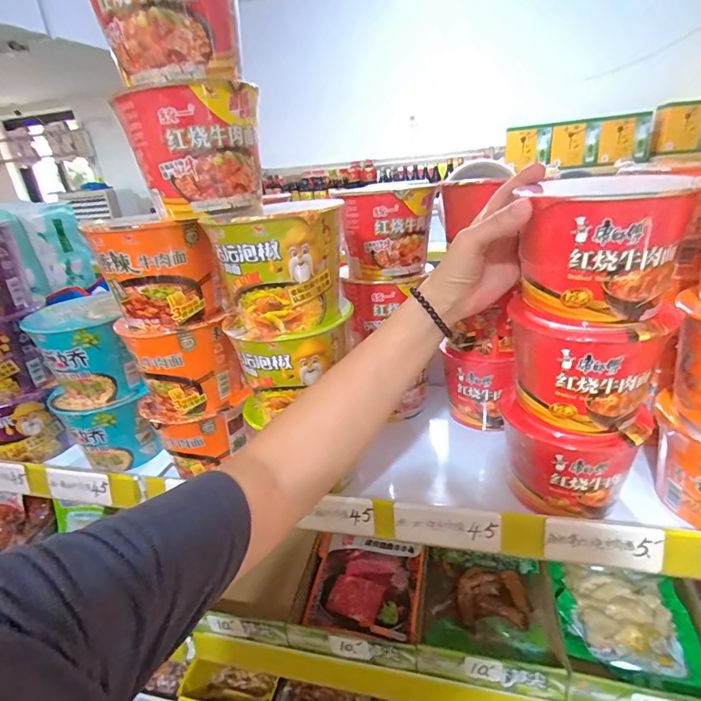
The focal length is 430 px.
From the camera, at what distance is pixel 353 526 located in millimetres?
460

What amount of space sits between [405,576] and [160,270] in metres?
0.58

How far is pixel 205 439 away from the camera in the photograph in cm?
49.4

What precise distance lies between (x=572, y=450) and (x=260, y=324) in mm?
307

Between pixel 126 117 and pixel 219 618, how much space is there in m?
0.65

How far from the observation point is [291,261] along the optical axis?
0.37 meters

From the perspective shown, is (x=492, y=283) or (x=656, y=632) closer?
(x=492, y=283)

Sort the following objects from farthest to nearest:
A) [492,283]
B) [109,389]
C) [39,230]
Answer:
[39,230], [109,389], [492,283]

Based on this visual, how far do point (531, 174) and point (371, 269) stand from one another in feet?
0.70

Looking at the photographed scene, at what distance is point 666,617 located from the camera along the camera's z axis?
589mm

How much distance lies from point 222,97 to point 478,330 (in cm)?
36.3

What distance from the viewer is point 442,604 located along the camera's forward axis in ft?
2.15

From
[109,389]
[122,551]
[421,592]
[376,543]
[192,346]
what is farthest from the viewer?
[376,543]

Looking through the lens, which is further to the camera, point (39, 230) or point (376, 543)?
point (39, 230)

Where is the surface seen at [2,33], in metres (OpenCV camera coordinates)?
(-1.246, -1.133, 1.540)

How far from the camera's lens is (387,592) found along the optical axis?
0.66 m

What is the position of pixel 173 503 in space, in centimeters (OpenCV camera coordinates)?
(-11.7, 10.1, 28.3)

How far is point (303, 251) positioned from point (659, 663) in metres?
0.68

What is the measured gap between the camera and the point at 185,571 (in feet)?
0.87

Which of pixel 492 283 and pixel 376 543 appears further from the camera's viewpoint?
pixel 376 543

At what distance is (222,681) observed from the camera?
845 millimetres

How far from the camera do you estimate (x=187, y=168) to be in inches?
14.72

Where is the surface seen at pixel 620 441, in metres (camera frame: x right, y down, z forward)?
(0.241, 0.082, 0.385)
